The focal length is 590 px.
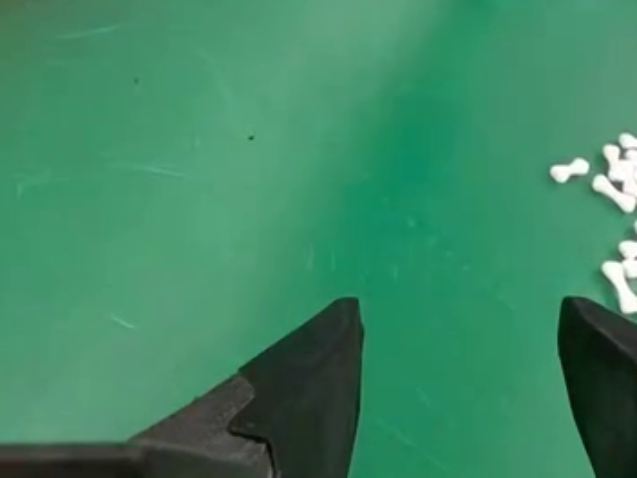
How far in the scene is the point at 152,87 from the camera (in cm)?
23.6

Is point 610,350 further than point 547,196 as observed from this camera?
No

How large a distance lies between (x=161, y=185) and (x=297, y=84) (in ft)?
0.286

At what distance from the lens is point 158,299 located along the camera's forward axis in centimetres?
18.5

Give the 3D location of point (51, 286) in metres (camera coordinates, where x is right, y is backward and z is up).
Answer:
(-0.074, -0.178, -0.013)

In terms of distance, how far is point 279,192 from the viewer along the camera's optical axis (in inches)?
8.85

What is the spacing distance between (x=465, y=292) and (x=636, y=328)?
14.1cm

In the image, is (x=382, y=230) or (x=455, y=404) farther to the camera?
(x=382, y=230)

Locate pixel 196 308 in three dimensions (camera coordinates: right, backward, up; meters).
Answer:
(-0.036, -0.187, -0.021)

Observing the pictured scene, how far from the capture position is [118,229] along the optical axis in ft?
0.640

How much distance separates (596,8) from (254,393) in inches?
19.67

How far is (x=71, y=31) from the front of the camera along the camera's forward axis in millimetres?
239

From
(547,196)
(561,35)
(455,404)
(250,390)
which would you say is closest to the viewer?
(250,390)

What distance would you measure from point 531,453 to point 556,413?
0.070 ft

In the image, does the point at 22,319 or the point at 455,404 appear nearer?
the point at 22,319

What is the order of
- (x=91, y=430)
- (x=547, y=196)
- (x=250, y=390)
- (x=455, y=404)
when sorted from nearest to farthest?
(x=250, y=390) → (x=91, y=430) → (x=455, y=404) → (x=547, y=196)

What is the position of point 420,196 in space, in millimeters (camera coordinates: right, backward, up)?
(44, -249, 18)

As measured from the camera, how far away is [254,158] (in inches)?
9.08

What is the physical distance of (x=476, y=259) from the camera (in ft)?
0.780

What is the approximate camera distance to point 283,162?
234mm

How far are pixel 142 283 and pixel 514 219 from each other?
162 millimetres

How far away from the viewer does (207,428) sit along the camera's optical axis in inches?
2.55

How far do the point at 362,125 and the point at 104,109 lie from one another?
105 mm
